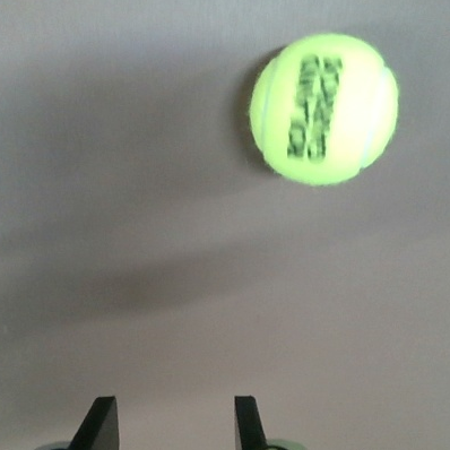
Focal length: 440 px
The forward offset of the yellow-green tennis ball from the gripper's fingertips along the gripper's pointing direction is 1.1 in.
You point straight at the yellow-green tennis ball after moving 2.3 in right and 4.7 in up.
